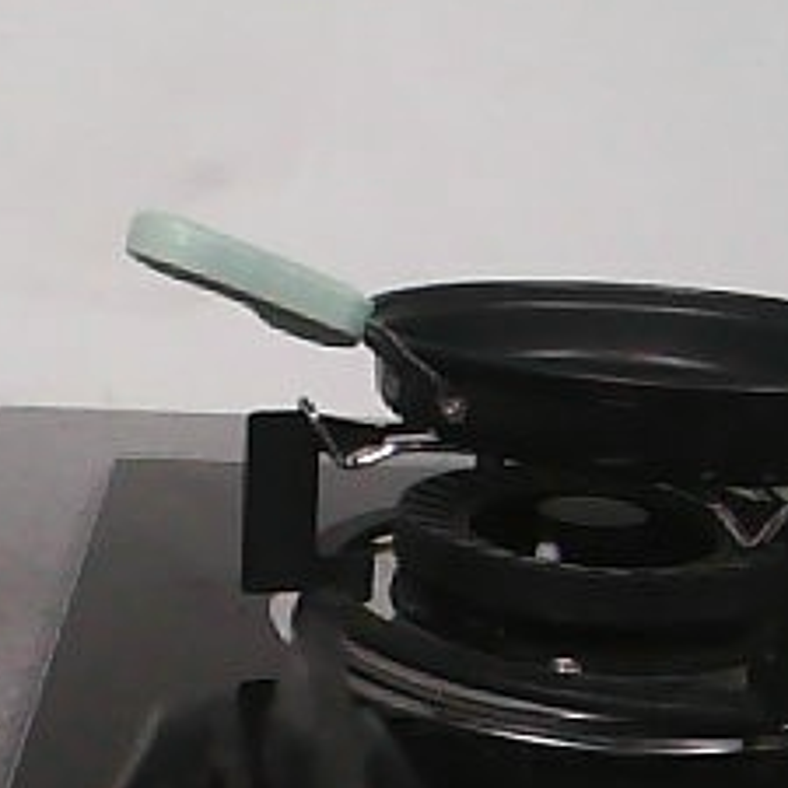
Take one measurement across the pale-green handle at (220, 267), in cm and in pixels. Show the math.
Physical size ≈ 6.5 cm
Edges: (128, 228), (366, 329)
Size in the image = sqrt((366 - 128)^2 + (329 - 228)^2) = 259 px
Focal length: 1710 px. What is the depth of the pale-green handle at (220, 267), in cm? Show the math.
Depth = focal length * physical size / size in the image = 1710 * 6.5 / 259 = 42.9 cm
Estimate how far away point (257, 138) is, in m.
0.716
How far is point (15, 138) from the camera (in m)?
0.714
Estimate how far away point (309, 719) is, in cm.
11.8
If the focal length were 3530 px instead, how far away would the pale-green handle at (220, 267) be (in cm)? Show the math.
Depth = focal length * physical size / size in the image = 3530 * 6.5 / 259 = 88.6 cm
